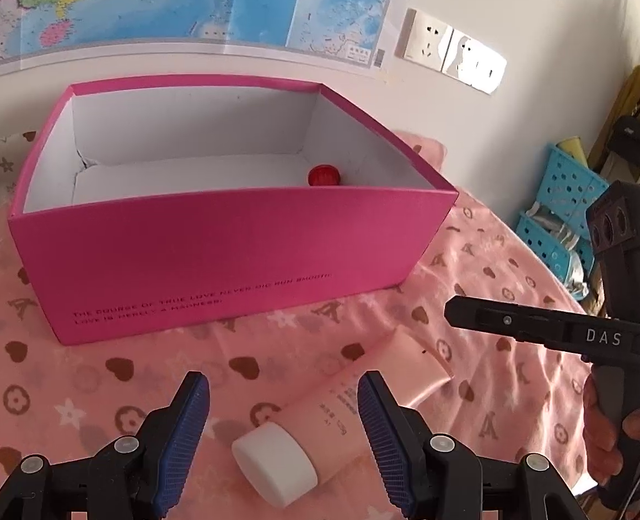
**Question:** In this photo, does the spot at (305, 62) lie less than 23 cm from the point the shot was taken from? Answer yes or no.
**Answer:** No.

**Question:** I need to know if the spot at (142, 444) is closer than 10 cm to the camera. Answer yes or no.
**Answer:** Yes.

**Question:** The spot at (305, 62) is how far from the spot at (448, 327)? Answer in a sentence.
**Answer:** The distance is about 36 cm.

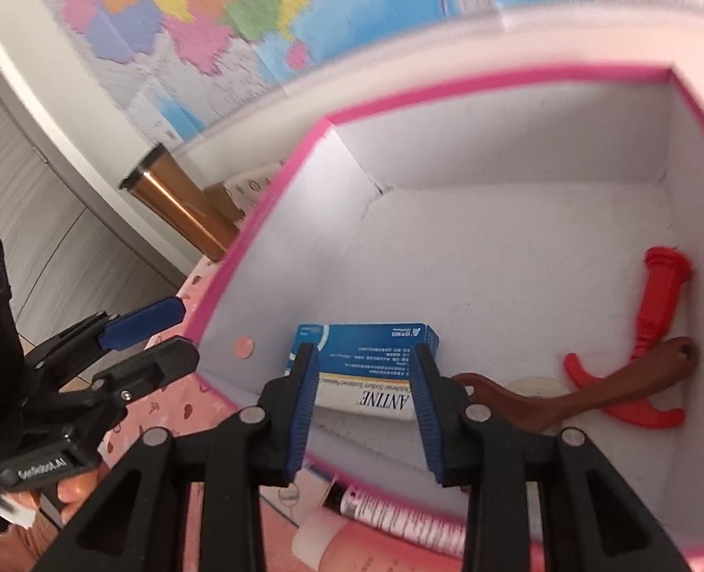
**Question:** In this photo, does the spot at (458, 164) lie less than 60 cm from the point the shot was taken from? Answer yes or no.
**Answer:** Yes.

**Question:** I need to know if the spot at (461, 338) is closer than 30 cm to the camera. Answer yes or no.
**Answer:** Yes.

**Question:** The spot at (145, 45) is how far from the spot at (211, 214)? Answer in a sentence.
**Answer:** The distance is about 30 cm.

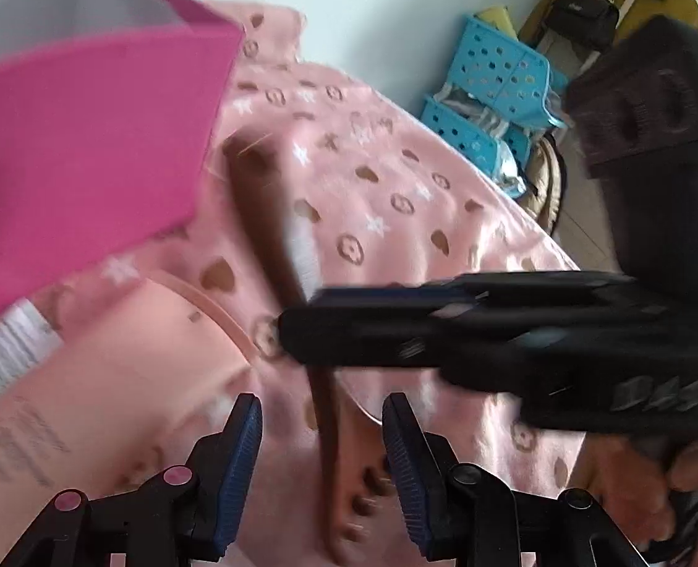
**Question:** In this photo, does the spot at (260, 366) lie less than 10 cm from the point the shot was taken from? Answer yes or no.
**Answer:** No.

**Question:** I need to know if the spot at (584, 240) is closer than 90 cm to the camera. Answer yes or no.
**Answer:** No.

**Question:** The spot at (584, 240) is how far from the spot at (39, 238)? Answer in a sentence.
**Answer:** The distance is about 209 cm.

